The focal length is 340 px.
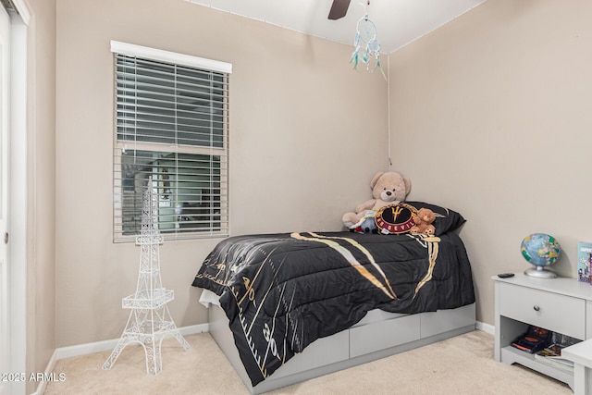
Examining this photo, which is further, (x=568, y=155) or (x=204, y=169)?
(x=204, y=169)

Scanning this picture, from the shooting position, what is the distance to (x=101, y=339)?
245 cm

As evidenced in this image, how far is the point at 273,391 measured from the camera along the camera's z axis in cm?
187

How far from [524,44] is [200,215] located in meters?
2.74

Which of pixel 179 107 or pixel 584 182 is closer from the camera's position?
pixel 584 182

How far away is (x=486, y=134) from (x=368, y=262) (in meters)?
1.47

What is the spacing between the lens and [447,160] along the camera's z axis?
3.04 meters

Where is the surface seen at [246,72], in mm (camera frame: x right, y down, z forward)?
(-429, -1081, 2975)

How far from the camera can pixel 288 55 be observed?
10.4 feet

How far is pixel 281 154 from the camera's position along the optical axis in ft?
10.2

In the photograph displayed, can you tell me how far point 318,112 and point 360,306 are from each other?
6.28ft

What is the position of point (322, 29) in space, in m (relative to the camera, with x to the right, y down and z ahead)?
(0.24, -1.56, 3.19)

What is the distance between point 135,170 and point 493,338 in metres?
2.96

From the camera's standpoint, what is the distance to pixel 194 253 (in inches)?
108

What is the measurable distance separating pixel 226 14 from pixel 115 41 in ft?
3.03

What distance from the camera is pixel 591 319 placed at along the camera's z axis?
1774 millimetres

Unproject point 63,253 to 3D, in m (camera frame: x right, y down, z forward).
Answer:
(-1.60, 0.39, 2.36)

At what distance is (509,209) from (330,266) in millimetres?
1501

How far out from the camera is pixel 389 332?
227 centimetres

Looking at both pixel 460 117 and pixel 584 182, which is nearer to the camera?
pixel 584 182

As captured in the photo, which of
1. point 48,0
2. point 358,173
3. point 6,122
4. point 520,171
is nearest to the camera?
point 6,122

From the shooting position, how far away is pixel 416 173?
132 inches

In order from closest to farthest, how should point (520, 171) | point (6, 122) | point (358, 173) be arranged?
point (6, 122), point (520, 171), point (358, 173)
